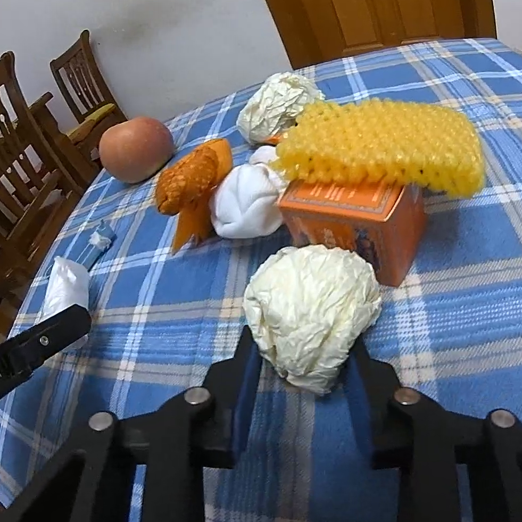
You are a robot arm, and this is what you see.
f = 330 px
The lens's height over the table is 12.4 centimeters.
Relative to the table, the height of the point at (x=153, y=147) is 2.7 centimeters.
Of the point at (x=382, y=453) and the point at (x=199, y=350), the point at (x=199, y=350) is lower.
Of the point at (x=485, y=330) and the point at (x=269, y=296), the point at (x=485, y=330) is lower.
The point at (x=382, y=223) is 4.1 centimeters above the table.
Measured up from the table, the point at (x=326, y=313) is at 3.6 centimeters.
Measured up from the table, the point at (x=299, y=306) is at 3.9 centimeters.
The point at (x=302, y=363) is 2.9 centimeters above the table.
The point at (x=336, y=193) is 4.3 centimeters above the table.
